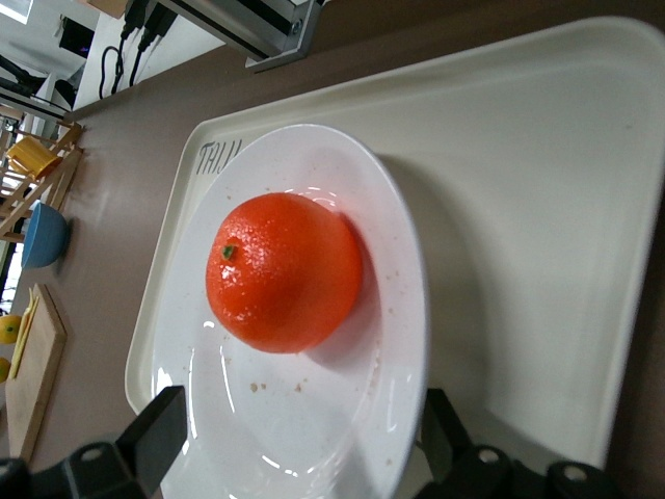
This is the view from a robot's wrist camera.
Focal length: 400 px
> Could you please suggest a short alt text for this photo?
Robot gripper near a tabletop tray
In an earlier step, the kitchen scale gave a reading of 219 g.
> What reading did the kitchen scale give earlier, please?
219 g
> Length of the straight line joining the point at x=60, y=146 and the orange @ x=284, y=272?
about 1014 mm
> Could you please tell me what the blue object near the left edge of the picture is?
A blue bowl
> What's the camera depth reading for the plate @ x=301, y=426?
about 202 mm
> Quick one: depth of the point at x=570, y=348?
about 130 mm
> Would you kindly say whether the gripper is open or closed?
The gripper is open, with its two fingers spread apart.
